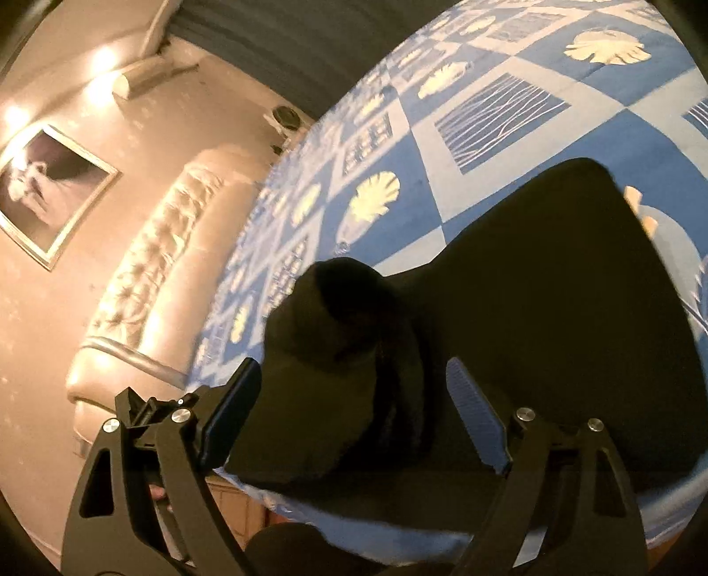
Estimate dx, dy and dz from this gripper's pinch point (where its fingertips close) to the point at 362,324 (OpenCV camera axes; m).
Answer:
(0.004, -0.011, 0.054)

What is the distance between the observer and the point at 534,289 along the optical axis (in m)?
0.118

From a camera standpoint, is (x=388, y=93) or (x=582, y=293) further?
(x=388, y=93)

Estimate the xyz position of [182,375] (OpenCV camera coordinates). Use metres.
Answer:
(-0.717, 0.367, 0.924)

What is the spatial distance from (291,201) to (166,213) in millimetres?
985

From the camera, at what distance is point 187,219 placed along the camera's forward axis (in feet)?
4.244

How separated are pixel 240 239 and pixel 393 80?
105.1 cm

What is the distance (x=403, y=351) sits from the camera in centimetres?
16.3

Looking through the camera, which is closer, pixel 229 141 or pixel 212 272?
pixel 212 272

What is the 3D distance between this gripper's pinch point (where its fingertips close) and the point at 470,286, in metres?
0.078

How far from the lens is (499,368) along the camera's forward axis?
11.6 centimetres

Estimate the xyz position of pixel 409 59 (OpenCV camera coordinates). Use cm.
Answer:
(18.9, -79.4, 69.5)

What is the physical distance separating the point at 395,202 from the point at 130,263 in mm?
1369

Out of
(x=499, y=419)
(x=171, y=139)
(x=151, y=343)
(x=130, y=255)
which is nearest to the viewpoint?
(x=499, y=419)

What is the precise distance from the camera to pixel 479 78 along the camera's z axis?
0.302m

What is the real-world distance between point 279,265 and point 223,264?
2.770 ft

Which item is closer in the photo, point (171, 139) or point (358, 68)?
point (171, 139)

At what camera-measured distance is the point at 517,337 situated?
0.383 ft

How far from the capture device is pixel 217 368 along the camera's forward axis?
0.671 meters

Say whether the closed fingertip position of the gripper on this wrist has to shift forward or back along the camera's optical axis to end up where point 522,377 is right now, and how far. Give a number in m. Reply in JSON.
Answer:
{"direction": "back", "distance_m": 0.023}

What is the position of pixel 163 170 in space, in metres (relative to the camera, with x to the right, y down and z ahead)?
(-1.407, -0.851, 1.506)

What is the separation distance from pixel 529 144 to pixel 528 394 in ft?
0.717

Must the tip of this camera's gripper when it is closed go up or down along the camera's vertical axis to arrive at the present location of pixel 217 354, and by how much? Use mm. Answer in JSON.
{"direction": "down", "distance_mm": 170}

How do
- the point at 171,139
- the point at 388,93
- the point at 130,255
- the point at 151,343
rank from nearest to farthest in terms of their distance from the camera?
the point at 388,93
the point at 151,343
the point at 130,255
the point at 171,139

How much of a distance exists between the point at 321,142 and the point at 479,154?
2.828ft

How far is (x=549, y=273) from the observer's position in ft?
0.374

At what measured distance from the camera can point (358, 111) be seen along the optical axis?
0.747 meters
